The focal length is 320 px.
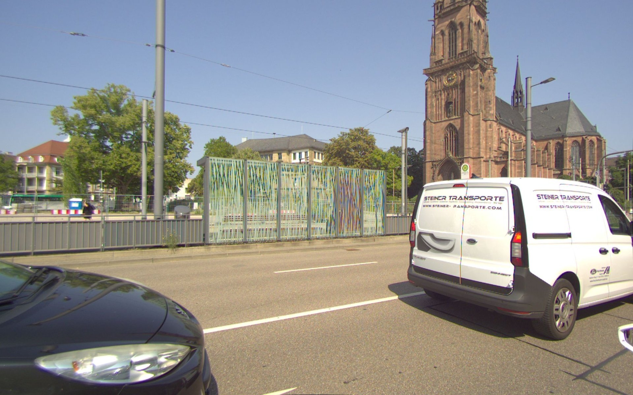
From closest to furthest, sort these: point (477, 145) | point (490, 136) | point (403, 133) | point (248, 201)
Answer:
1. point (248, 201)
2. point (403, 133)
3. point (477, 145)
4. point (490, 136)

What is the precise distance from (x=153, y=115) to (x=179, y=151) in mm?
55406

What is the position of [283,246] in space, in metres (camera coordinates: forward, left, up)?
(10.85, 1.18, -1.50)

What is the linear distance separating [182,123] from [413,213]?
2663 inches

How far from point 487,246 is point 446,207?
2.31ft

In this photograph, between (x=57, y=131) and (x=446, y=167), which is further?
(x=446, y=167)

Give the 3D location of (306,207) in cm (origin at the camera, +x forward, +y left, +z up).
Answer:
(1170, 43, -25)

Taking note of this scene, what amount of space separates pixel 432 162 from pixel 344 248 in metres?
69.9

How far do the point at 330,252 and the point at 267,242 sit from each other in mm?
2247

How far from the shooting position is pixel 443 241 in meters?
4.08

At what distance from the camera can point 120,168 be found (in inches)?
2199

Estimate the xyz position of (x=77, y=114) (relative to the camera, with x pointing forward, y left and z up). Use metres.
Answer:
(51.90, 38.53, 13.14)

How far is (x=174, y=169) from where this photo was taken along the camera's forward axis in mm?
60868

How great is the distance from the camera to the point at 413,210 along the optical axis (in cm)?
457

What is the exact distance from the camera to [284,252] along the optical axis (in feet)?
33.2

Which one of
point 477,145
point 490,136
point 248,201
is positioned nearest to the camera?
point 248,201

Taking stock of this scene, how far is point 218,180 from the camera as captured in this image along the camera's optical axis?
403 inches

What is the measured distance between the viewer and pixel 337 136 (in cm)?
7307

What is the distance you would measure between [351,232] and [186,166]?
53.7 m

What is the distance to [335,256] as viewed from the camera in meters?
9.32

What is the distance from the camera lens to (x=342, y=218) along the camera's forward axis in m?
12.7

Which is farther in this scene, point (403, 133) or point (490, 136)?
point (490, 136)
